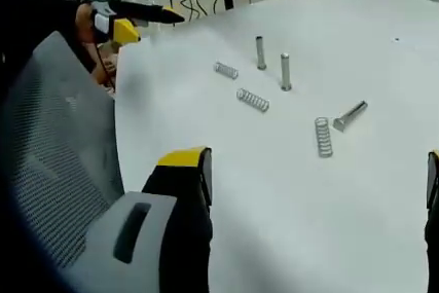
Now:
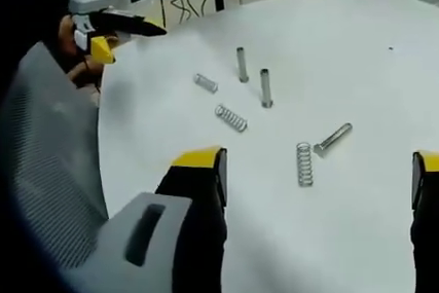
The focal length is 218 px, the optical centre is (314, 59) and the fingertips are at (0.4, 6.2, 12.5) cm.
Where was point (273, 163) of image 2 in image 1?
[295, 138]
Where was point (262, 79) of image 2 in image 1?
[282, 64]
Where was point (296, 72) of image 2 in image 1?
[311, 60]
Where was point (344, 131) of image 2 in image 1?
[360, 108]
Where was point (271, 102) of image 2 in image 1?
[290, 86]
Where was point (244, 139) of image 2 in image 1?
[265, 118]
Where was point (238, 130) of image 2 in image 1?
[260, 110]
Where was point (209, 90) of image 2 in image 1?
[229, 77]
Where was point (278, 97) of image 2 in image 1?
[295, 81]
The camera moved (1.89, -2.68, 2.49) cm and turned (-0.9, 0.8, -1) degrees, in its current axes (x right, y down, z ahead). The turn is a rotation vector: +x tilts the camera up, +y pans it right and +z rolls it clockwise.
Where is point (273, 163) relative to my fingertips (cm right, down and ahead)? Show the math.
Same point in image 1: (295, 138)
Lens distortion: too large to triangulate
Depth by eye ≈ 22.1 cm
Right of the camera ≈ -4.5 cm
Down from the camera ≈ 11.8 cm
From the fingertips = (right, down, depth) - fingertips = (-4.5, 11.8, 22.1) - (0.4, 6.2, 12.5) = (-4.9, 5.6, 9.6) cm
Between the fingers? no
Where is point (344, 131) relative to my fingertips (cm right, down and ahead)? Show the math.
Same point in image 1: (360, 108)
Lens distortion: small
With the camera's turn undone = (360, 108) rotated by (0.9, -0.8, 1) degrees = (356, 105)
Shift in y = 105 - 131 = -26 px
Pixels from centre = 105 - 59 = 46 px
Depth = (focal length · move down - pixels from centre · move ahead) / shift = (218 · (-2.68) - 46 · 2.49) / (-26) = (-584.24 - 114.54) / (-26) = -698.78 / (-26) = 26.9 cm
Right of the camera ≈ 3.9 cm
Down from the camera ≈ 9.4 cm
From the fingertips = (right, down, depth) - fingertips = (3.9, 9.4, 26.9) - (0.4, 6.2, 12.5) = (3.5, 3.2, 14.4) cm
Between the fingers? no
